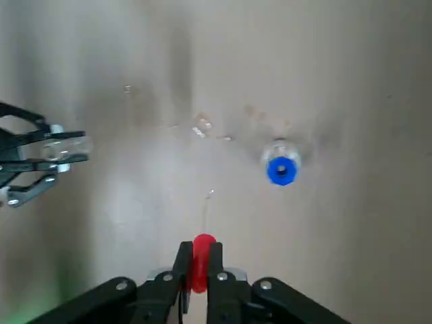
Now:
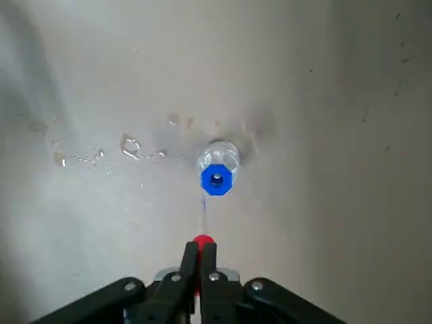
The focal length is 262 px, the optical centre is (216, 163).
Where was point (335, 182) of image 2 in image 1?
[384, 203]
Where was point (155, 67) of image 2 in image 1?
[244, 61]
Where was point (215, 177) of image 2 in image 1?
[280, 168]
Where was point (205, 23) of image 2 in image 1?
[300, 32]
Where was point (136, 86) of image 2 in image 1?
[223, 74]
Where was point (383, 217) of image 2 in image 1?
[425, 249]
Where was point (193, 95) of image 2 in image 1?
[271, 93]
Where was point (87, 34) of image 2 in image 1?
[193, 21]
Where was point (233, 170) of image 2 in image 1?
[296, 166]
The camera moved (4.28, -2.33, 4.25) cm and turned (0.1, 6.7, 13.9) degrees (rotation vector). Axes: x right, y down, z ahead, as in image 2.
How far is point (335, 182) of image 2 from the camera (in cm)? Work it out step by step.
Same point in image 1: (384, 203)
Lens distortion: small
Corrected for the turn = (384, 203) rotated by (-0.1, -6.7, -13.9) degrees = (348, 166)
Shift in y = 166 - 182 = -16 px
Pixels from centre = 166 - 163 = 3 px
Depth = (focal length * move down - pixels from centre * move ahead) / shift = (262 * (-2.33) - 3 * 4.25) / (-16) = (-610.46 - 12.75) / (-16) = -623.21 / (-16) = 39.0 cm
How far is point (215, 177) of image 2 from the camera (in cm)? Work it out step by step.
Same point in image 1: (280, 168)
Lens distortion: small
Corrected for the turn = (280, 168) rotated by (-0.1, -6.7, -13.9) degrees = (248, 157)
Shift in x = 248 - 215 = 33 px
Pixels from centre = 248 - 216 = 32 px
Depth = (focal length * move right - pixels from centre * move ahead) / shift = (262 * 4.28 - 32 * 4.25) / 33 = (1121.36 - 136) / 33 = 985.36 / 33 = 29.9 cm
